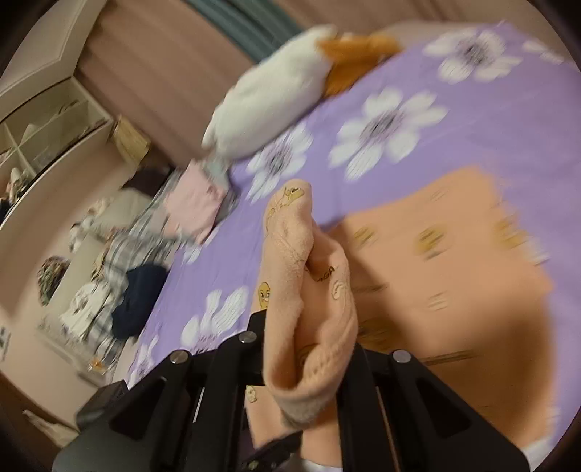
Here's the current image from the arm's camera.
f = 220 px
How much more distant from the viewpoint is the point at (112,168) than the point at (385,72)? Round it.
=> around 92 cm
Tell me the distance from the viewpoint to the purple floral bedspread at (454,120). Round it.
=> around 22 cm
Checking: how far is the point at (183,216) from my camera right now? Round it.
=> around 66 cm
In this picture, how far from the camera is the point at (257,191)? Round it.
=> around 57 cm
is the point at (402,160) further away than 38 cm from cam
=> nope
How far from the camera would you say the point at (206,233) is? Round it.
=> around 64 cm
